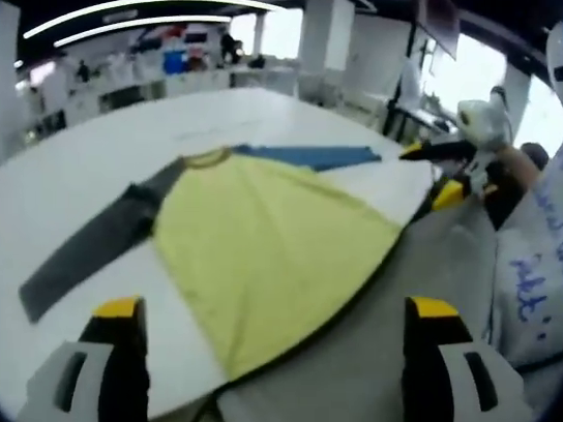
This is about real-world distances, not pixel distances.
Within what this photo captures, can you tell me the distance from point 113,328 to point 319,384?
20.7 cm

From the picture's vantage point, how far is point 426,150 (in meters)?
0.30

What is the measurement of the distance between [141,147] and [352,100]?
516.4 cm

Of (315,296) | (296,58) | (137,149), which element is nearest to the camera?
(315,296)

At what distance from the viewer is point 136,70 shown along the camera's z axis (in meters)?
1.61

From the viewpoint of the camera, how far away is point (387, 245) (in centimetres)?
33.9

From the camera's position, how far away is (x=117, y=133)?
57.0 centimetres

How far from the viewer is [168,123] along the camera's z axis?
64.8 cm

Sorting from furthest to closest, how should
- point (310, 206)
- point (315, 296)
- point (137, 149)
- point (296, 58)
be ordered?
point (296, 58) > point (137, 149) > point (310, 206) > point (315, 296)

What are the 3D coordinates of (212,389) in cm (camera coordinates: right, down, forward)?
(-6.6, 17.8, 15.7)

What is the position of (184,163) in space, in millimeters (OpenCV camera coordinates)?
(-213, -104, 445)

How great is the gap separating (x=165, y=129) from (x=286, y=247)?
57.2 cm

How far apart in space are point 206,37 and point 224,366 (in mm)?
5918

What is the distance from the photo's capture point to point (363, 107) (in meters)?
4.44

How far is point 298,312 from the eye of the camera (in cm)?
23.9

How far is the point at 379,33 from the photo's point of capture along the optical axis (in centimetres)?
326.0

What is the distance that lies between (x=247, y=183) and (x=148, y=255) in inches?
9.04

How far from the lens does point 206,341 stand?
196 millimetres

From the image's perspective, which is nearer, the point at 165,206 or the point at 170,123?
the point at 165,206

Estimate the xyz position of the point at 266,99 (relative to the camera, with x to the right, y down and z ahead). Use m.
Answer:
(-0.072, -0.558, 1.005)

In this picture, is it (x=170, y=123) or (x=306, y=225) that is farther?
(x=170, y=123)

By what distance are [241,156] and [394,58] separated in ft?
16.11

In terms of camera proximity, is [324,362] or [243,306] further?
[243,306]
